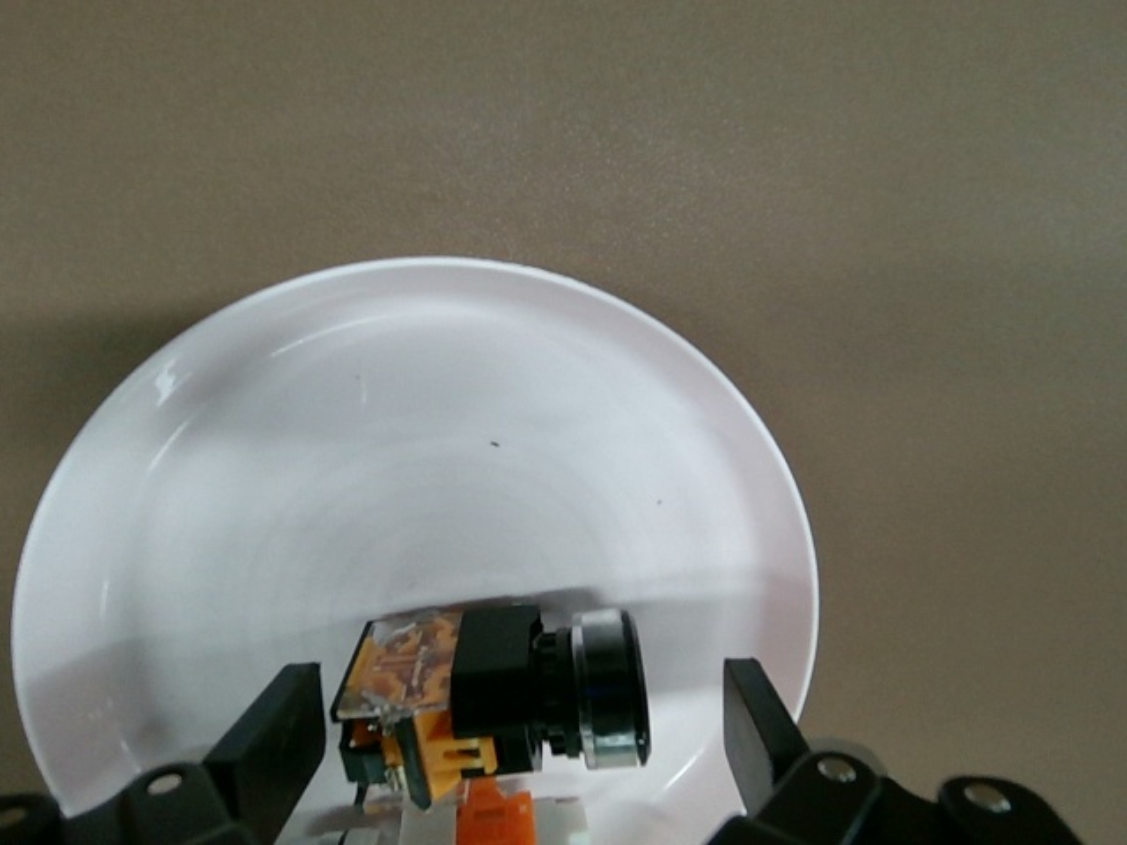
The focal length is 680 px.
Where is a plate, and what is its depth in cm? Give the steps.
Location: (377, 439)
Opposite edges: (34, 522), (815, 567)
Size in pixels = √((815 − 34)² + (567 − 522)²) = 782 px
True size ≈ 17.6 cm
Depth = focal length × true size ÷ size in pixels = 680 × 17.6 ÷ 782 = 15.3 cm
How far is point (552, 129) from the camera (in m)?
0.159
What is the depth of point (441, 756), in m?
0.140
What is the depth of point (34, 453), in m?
0.156
